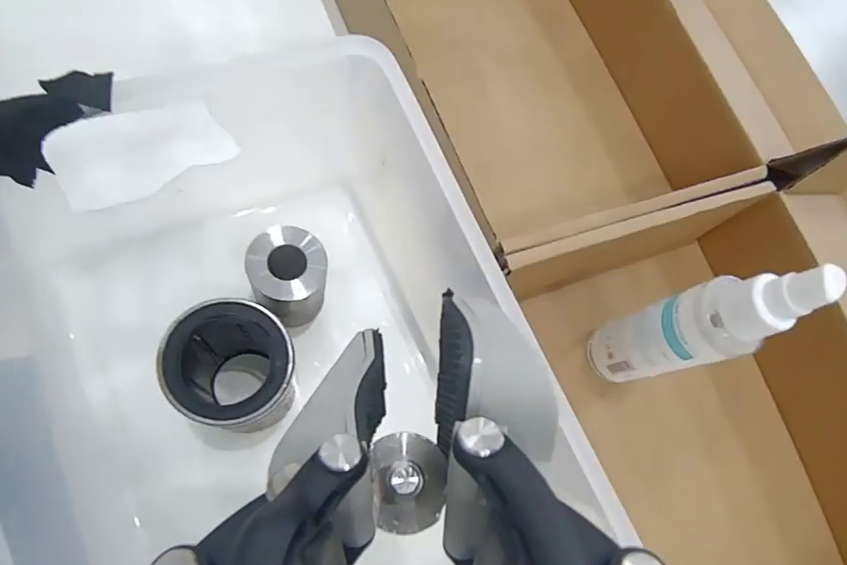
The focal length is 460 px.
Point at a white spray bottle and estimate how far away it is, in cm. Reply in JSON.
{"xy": [712, 321], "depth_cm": 20.1}
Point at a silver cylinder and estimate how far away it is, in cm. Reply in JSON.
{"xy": [287, 272], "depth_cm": 21.6}
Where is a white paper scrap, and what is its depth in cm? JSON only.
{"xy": [136, 152], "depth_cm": 20.0}
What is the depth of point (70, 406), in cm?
22.3
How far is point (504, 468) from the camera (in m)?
0.084
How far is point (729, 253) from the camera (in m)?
0.316
